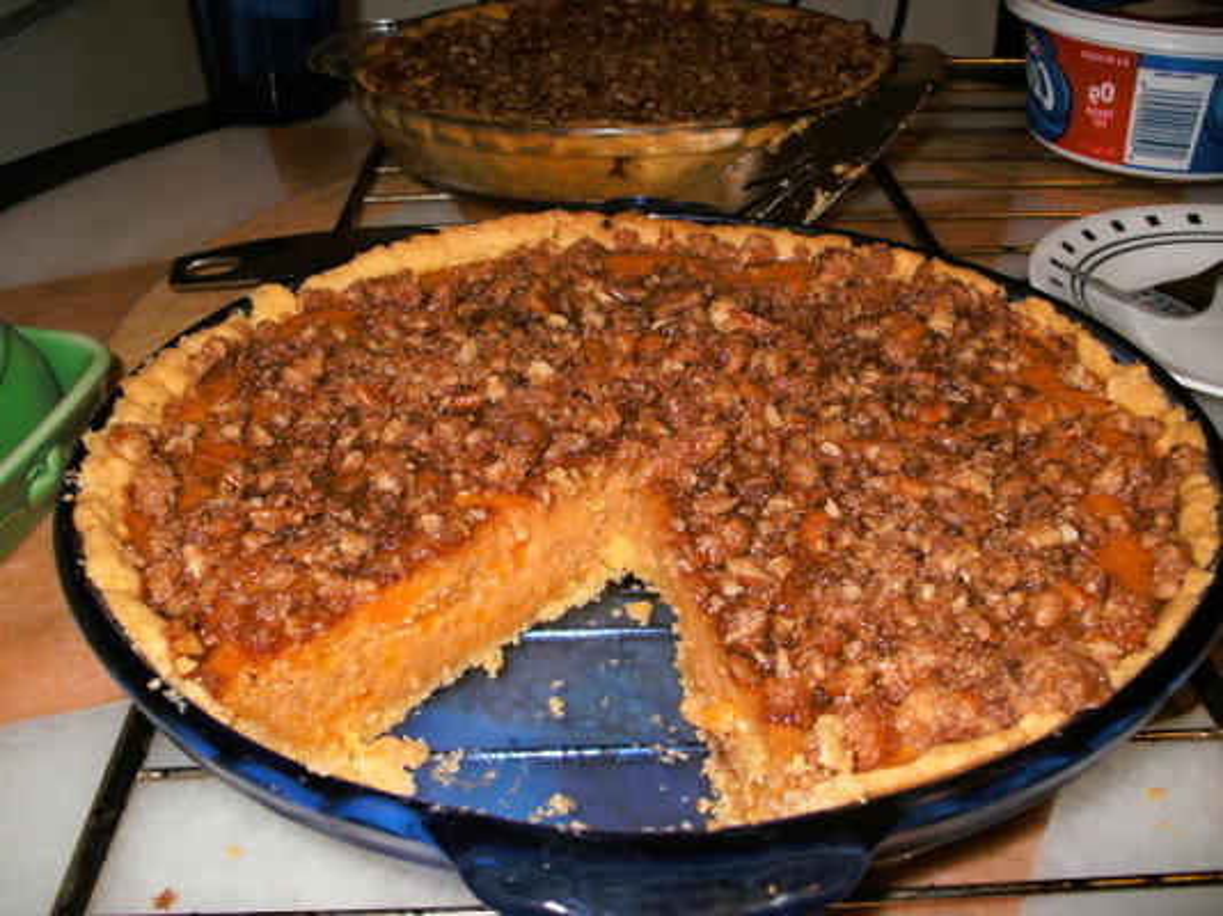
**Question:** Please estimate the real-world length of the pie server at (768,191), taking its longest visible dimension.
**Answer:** 23.6 centimetres

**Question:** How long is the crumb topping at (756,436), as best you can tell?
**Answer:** 24.3 centimetres

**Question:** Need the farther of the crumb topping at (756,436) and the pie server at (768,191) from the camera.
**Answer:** the pie server

